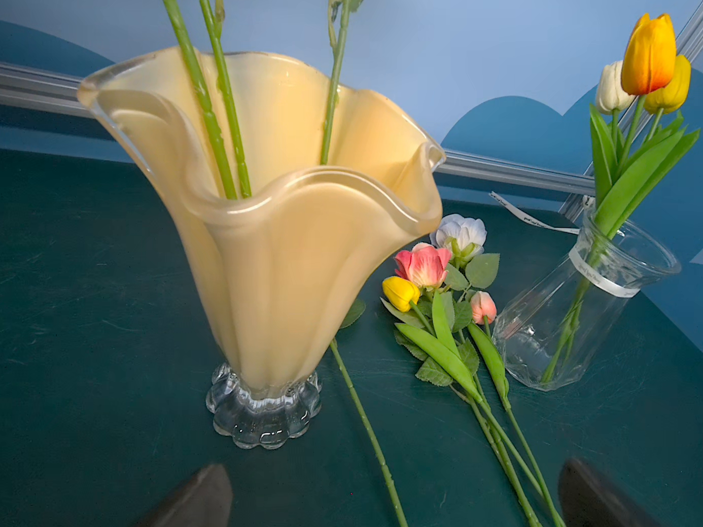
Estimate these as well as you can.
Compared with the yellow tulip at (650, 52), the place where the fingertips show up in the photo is lower.
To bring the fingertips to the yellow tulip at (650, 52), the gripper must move 16.9 cm to the right, 10.5 cm up and 20.0 cm forward.
